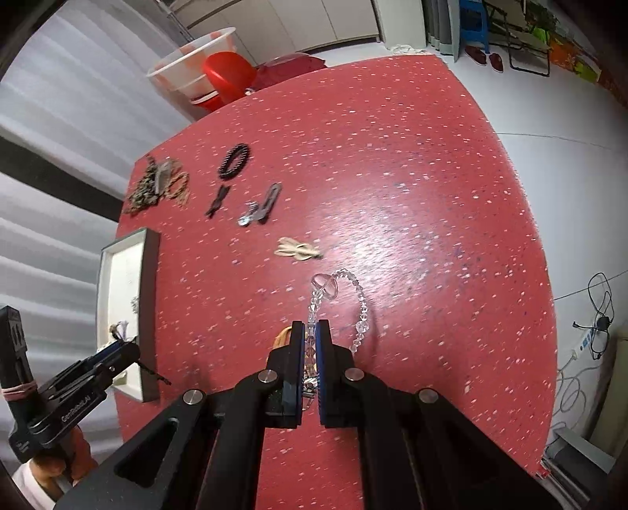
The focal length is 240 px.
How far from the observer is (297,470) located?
215 mm

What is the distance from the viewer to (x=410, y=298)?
221 mm

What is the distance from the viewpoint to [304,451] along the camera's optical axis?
21.9 centimetres

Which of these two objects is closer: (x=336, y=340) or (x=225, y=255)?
(x=336, y=340)

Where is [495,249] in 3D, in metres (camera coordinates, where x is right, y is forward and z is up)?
(0.199, 0.198, 0.021)

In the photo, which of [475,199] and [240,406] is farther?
[475,199]

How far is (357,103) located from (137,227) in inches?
18.54

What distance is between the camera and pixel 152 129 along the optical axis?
2.338 feet

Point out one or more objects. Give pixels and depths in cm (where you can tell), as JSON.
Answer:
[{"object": "clear crystal bracelet", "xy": [332, 291]}, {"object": "tray", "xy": [148, 274], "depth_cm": 33.6}]

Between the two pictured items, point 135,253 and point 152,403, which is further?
point 135,253

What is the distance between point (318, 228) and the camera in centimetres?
26.9

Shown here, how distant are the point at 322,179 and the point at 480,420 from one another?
0.332 m

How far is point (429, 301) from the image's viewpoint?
8.45 inches

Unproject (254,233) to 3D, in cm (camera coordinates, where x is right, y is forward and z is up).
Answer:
(-6.7, 29.7, 4.4)

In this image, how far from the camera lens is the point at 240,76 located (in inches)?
25.68

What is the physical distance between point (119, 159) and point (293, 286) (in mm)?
795

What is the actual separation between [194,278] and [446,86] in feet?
1.598

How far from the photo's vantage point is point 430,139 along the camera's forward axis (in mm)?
245
